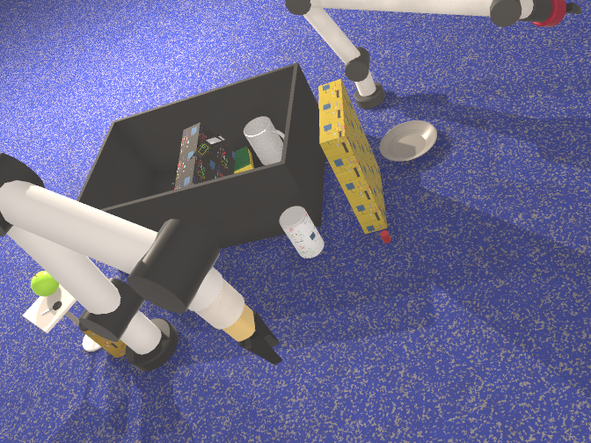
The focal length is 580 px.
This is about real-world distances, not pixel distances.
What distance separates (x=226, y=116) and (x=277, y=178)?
455mm

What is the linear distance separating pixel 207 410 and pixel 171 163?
88.3cm

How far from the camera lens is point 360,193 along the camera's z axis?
49.40 inches

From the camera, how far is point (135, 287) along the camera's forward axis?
0.85m

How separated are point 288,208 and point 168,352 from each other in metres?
0.42

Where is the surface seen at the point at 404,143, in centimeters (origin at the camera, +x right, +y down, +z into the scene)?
(28.4, -20.2, 149.4)

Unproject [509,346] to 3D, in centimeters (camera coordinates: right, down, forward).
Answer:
(38.6, 22.6, 103.0)

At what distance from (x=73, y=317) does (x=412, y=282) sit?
81.4 cm

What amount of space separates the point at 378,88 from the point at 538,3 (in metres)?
0.49

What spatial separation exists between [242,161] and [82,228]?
0.84 meters

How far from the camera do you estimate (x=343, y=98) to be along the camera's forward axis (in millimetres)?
1234

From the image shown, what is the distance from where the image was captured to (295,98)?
145.9 cm

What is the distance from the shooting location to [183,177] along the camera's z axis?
151.1 centimetres

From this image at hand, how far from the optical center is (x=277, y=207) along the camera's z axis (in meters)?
1.39

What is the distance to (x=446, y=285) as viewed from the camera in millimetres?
1169

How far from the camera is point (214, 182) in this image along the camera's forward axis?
1341mm

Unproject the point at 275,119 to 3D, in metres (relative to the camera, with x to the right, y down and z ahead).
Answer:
(-0.057, -0.294, 1.684)

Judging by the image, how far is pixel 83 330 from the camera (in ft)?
4.35
